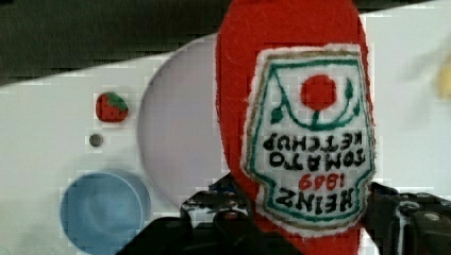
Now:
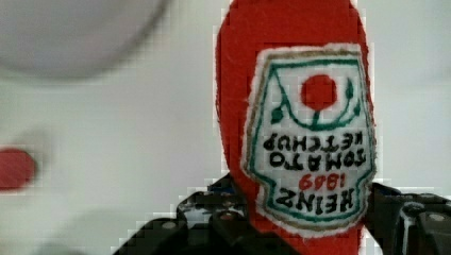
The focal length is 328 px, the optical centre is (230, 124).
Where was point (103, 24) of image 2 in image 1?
out of view
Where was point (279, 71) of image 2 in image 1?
moved
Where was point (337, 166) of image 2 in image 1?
moved
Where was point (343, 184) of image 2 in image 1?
moved
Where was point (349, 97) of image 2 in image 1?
moved
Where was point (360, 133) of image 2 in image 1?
moved
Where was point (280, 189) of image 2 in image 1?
moved
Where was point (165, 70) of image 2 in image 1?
out of view
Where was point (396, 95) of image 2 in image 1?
out of view
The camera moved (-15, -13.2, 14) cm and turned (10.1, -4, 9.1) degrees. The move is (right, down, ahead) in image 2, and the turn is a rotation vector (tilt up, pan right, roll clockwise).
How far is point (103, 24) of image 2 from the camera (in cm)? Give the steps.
In image 1: out of view, so can't triangulate
Depth by eye: about 30.7 cm
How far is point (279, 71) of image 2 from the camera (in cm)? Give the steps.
In image 1: it moved, so can't triangulate
Depth by eye: about 12.1 cm
